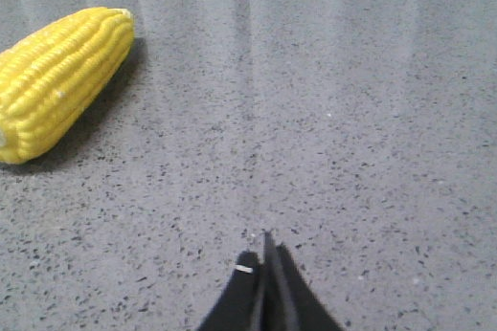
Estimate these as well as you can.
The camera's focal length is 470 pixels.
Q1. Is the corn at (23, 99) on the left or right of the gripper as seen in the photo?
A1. left

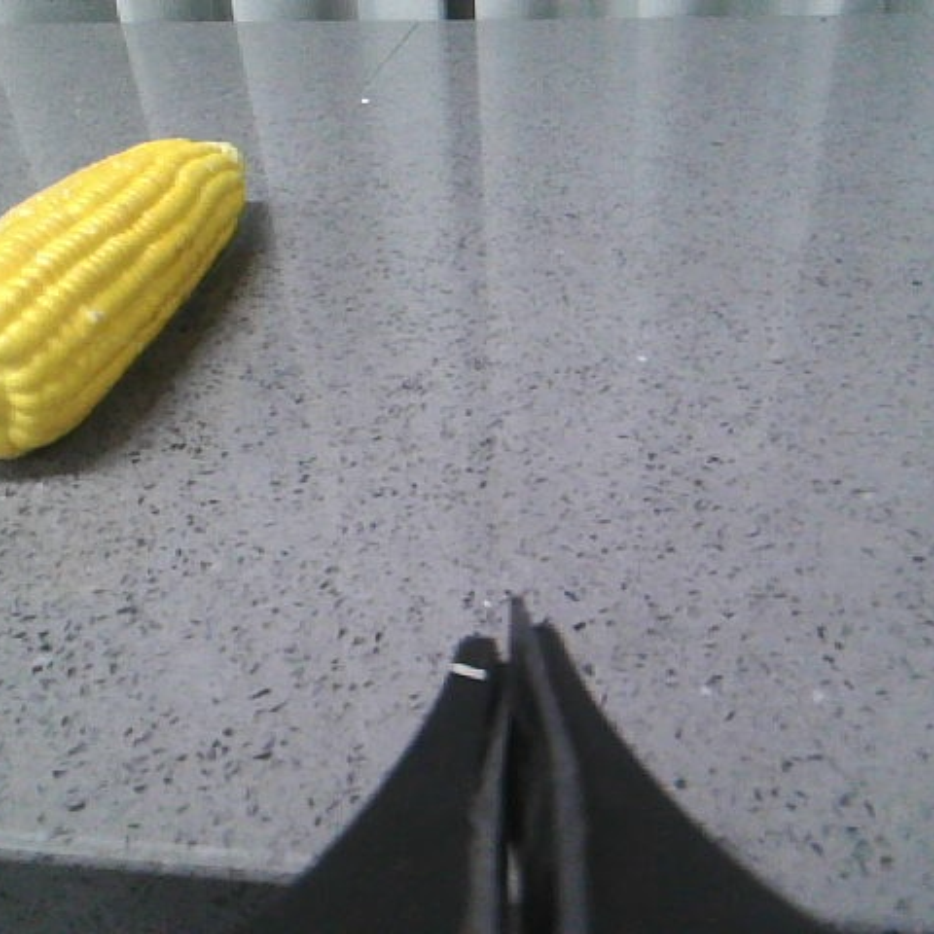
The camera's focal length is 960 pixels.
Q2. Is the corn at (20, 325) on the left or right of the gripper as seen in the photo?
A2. left

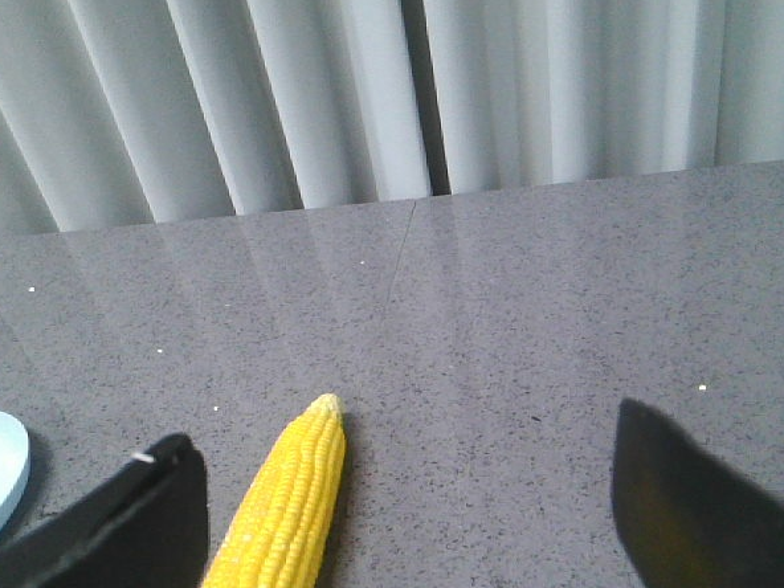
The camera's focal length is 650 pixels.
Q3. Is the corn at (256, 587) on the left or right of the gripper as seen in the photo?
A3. left

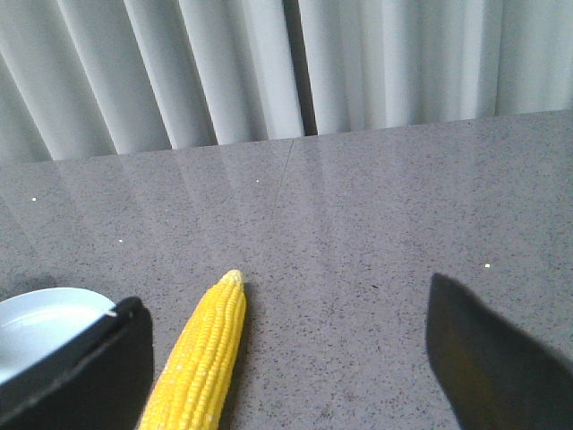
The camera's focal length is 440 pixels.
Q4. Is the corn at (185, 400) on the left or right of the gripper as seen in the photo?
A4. left

